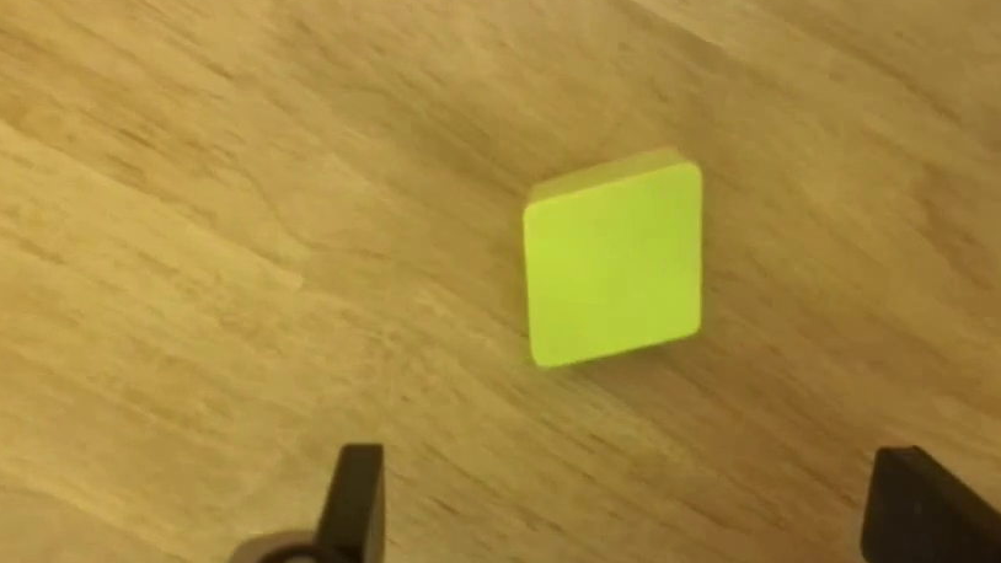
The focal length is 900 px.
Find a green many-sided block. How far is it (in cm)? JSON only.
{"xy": [611, 220], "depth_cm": 14.7}
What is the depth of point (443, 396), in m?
0.20
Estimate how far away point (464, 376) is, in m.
0.19
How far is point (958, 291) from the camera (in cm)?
17.6
